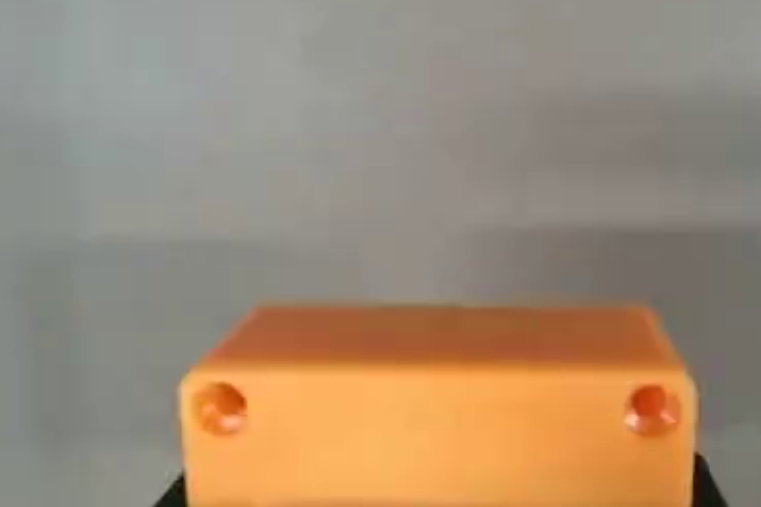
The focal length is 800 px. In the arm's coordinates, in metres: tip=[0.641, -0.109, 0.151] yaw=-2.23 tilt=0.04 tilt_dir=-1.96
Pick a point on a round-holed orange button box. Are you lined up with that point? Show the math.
Round-holed orange button box: at (438, 485)
Spot straight below the gripper: (466, 298)
Gap right in the picture ~ -0.001 m
Gap up in the picture ~ 0.014 m (as if seen from straight overhead; perspective puts the point's pixel below the landing spot)
Picture right, in the arm's axes = (cos(yaw), sin(yaw)) = (cos(-2.23), sin(-2.23)) = (-0.612, -0.790)
Picture up, in the arm's axes = (-sin(yaw), cos(yaw)) = (0.790, -0.612)
Move = gap right * picture right + gap up * picture up = -0.001 * (-0.612, -0.790) + 0.014 * (0.790, -0.612) = (0.012, -0.008) m
Target = tip + move = (0.641, -0.109) + (0.012, -0.008) = (0.653, -0.117) m
Length of the move = sqrt(0.012**2 + (-0.008)**2) = 0.014 m
Lined up (within 0.02 m)? 0.014 < 0.02, so yes
